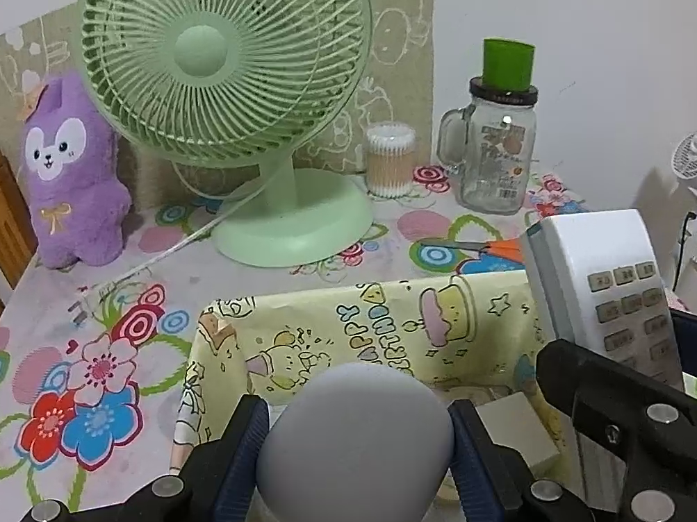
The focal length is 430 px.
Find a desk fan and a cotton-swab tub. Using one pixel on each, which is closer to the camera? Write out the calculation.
Desk fan: pixel (238, 68), depth ≈ 24.0 cm
Cotton-swab tub: pixel (388, 160), depth ≈ 45.7 cm
Depths: 24.0 < 45.7
Closer: desk fan
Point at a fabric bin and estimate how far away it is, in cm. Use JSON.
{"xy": [349, 325], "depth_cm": 23.0}
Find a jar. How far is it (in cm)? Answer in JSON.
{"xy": [495, 151], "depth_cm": 40.6}
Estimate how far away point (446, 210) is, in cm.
46.3
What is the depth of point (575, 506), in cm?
6.5
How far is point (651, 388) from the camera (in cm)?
7.4
